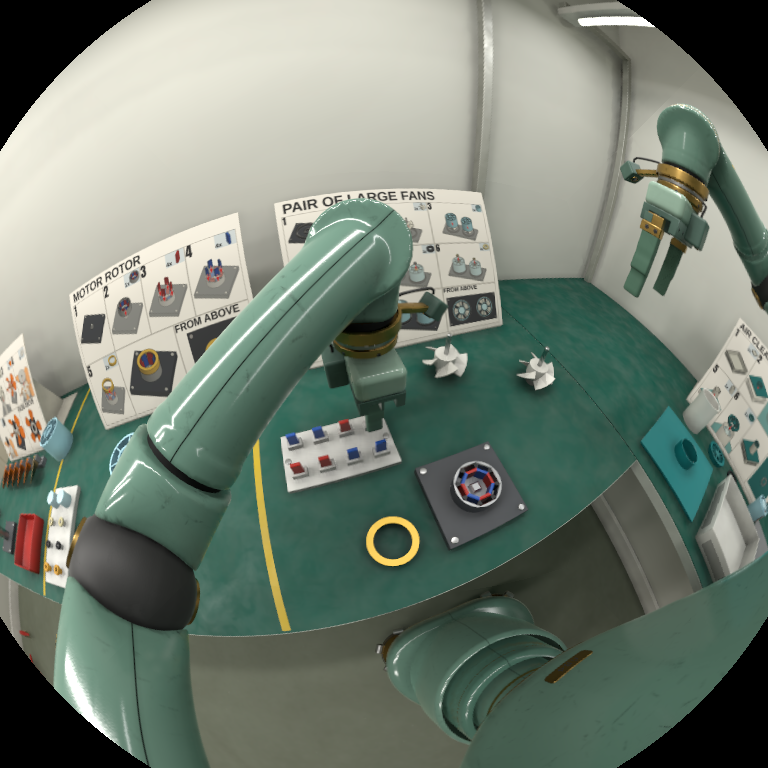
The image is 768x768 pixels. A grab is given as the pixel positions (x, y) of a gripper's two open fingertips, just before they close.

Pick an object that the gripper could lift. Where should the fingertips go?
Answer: [[521, 396], [555, 385]]

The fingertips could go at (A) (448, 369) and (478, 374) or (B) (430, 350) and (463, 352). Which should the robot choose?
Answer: B

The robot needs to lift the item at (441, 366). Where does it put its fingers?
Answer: [[424, 348], [478, 354]]

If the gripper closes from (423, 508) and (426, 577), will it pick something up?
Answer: No

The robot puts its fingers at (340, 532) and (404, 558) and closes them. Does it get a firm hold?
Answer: No

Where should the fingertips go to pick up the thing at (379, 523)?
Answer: [[358, 537], [427, 545]]

